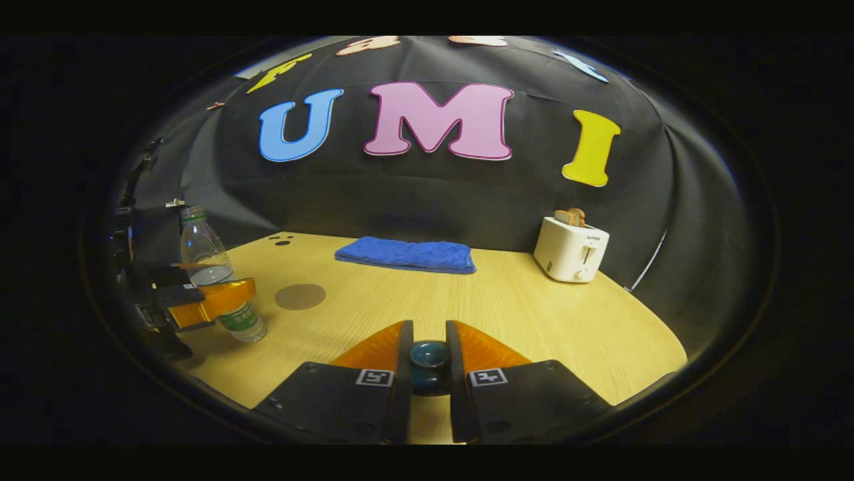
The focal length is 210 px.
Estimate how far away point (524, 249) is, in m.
0.640
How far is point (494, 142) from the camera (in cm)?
48.1
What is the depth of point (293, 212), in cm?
65.9
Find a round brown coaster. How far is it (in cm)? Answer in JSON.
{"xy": [300, 296], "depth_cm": 34.8}
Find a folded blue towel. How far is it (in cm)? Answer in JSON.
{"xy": [405, 255], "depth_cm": 55.4}
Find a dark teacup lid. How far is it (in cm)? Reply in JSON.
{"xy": [429, 374], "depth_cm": 9.1}
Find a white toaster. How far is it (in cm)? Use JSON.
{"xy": [570, 250], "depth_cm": 41.5}
